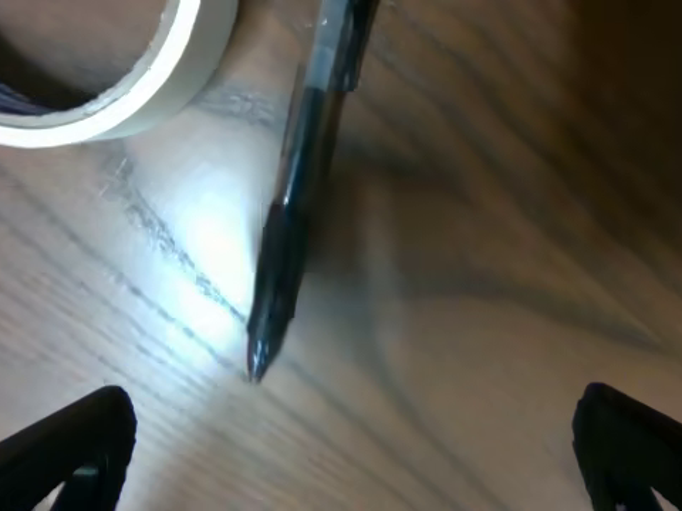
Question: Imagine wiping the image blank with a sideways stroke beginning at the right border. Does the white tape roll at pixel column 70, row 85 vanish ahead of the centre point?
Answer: no

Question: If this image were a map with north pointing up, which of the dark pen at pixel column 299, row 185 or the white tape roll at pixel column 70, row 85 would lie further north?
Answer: the white tape roll

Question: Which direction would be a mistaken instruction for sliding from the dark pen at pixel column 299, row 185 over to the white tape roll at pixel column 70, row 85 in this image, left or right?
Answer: right

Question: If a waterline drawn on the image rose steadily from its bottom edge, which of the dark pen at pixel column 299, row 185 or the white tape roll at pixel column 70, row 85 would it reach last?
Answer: the white tape roll

